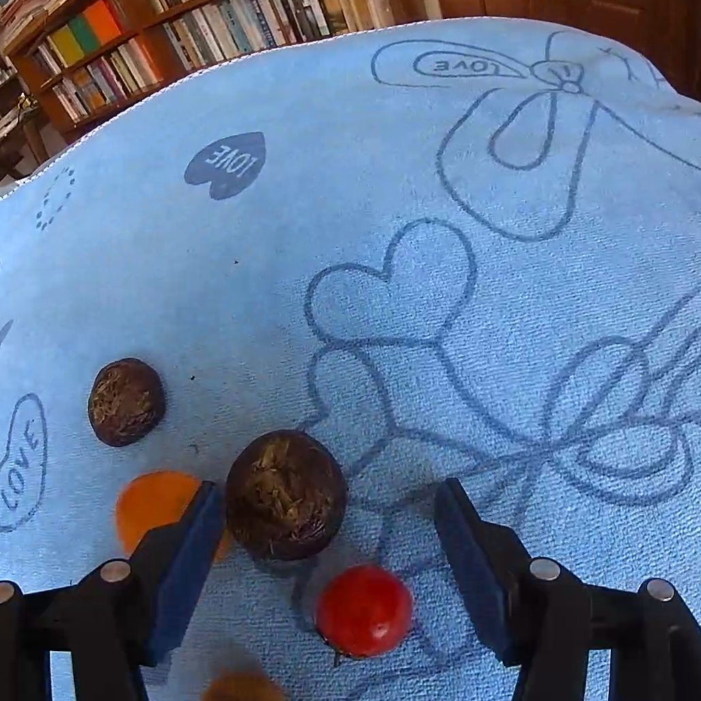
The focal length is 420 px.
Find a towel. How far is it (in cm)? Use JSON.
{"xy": [264, 270], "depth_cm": 19.4}
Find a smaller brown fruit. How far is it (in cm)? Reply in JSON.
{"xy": [125, 400], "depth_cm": 16.2}
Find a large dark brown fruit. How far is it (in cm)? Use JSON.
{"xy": [285, 494], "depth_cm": 12.1}
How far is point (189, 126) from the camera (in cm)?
29.5
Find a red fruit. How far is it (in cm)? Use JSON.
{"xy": [364, 611], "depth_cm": 10.1}
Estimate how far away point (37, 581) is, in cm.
15.1
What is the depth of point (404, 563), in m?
0.123
